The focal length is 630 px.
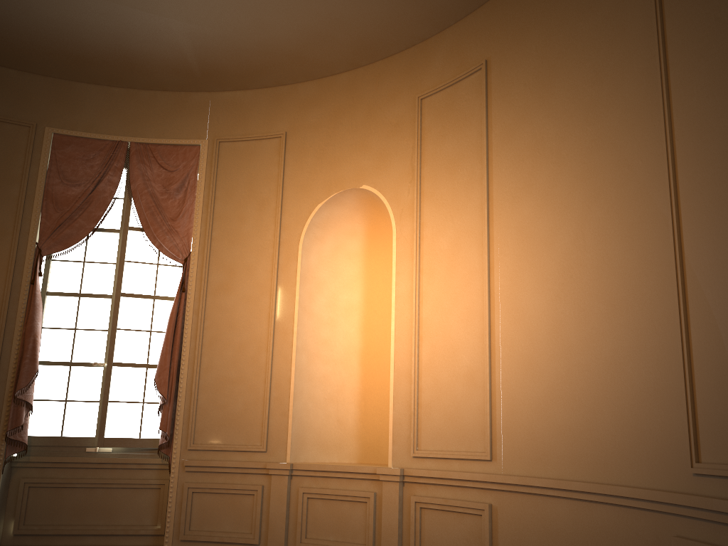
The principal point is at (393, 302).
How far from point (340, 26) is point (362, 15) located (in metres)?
0.22

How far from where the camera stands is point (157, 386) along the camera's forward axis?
5287mm

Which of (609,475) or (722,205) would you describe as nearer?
(722,205)

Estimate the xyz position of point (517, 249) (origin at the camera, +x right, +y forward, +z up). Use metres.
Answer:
(0.80, 4.04, 0.33)

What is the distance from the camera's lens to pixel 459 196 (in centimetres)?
457

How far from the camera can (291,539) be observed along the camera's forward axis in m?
4.88

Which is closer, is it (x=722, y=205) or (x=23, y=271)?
(x=722, y=205)

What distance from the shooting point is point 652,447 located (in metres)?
2.88

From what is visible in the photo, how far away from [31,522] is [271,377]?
7.65 feet

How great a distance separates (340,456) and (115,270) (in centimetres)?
266

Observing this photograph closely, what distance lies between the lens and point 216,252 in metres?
5.60

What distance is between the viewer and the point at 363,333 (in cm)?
548

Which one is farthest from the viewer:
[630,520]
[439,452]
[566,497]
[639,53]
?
[439,452]

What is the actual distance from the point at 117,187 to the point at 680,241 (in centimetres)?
486

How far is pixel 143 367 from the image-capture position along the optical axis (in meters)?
5.55

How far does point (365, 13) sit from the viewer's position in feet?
15.8

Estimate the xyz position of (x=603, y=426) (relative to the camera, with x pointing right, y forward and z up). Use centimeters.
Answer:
(108, 323, -64)

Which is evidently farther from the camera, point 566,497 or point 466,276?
point 466,276

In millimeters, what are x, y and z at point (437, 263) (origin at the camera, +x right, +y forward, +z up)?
(326, 4621, 284)

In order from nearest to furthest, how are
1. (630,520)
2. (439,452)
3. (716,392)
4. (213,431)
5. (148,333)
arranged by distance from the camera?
(716,392), (630,520), (439,452), (213,431), (148,333)

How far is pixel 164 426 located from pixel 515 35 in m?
4.07

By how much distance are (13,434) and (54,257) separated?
1.60 metres

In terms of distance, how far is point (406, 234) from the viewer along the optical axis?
16.0ft
